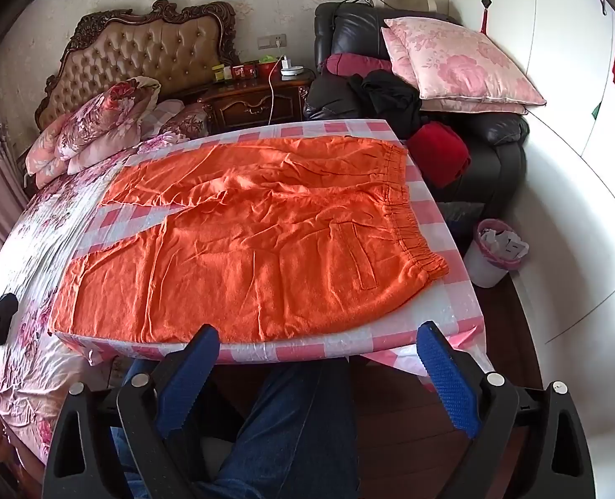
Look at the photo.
[request] Compare the surface at (393, 139) with the surface at (312, 164): which one is closer to the camera?
A) the surface at (393, 139)
B) the surface at (312, 164)
[reply] B)
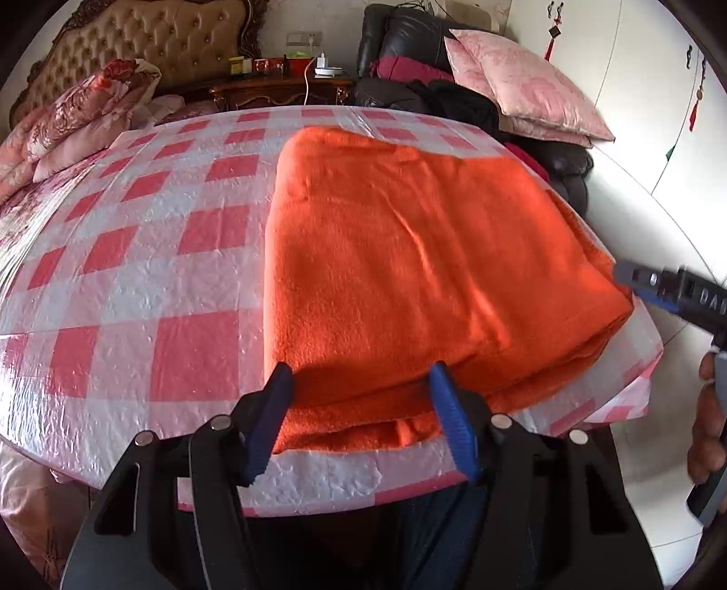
[request] Compare the surface at (210, 374) with the surface at (472, 241): which one is closer to the camera?
A) the surface at (210, 374)
B) the surface at (472, 241)
[reply] A)
